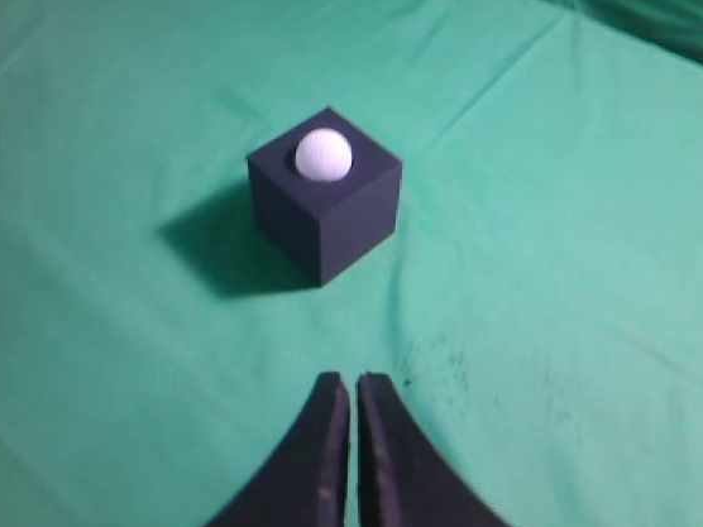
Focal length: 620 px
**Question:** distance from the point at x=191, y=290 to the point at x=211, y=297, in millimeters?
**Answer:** 18 mm

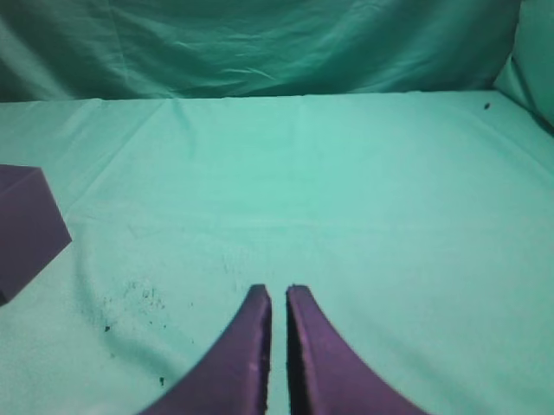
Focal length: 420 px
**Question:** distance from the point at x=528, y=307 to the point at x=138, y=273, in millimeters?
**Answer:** 303 mm

